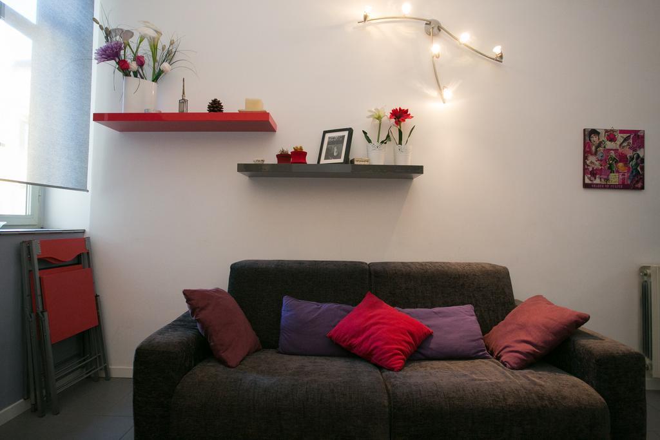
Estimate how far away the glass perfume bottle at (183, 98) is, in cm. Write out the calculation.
Endpoints: (183, 77), (183, 112)
True span ~ 22.7 cm
Span in the image = 112 - 77 = 35 px
Focal length ~ 380 px
Depth = focal length * true span / span in the image = 380 * 22.7 / 35 = 246.5 cm
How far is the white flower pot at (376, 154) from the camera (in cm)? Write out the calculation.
Endpoints: (376, 143), (376, 164)
True span ~ 13.3 cm
Span in the image = 164 - 143 = 21 px
Depth = focal length * true span / span in the image = 380 * 13.3 / 21 = 240.7 cm
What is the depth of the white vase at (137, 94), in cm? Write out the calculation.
Endpoints: (122, 94), (157, 94)
True span ~ 22.6 cm
Span in the image = 157 - 122 = 35 px
Depth = focal length * true span / span in the image = 380 * 22.6 / 35 = 245.4 cm
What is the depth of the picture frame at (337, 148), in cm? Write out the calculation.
Endpoints: (335, 129), (335, 163)
True span ~ 22.5 cm
Span in the image = 163 - 129 = 34 px
Depth = focal length * true span / span in the image = 380 * 22.5 / 34 = 251.5 cm
